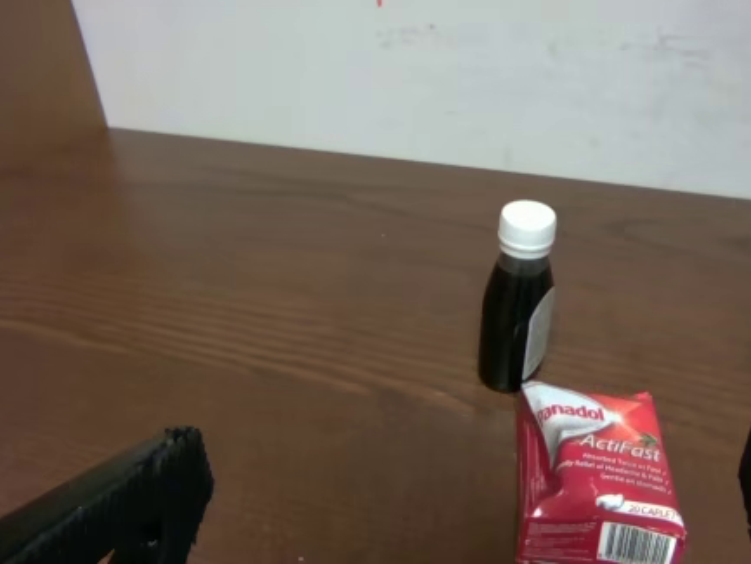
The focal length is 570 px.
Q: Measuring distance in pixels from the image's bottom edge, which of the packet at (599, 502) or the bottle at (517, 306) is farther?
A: The bottle
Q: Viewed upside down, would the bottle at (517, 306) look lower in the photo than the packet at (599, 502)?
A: Yes
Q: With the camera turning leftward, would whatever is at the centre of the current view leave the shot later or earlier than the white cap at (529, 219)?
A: Later
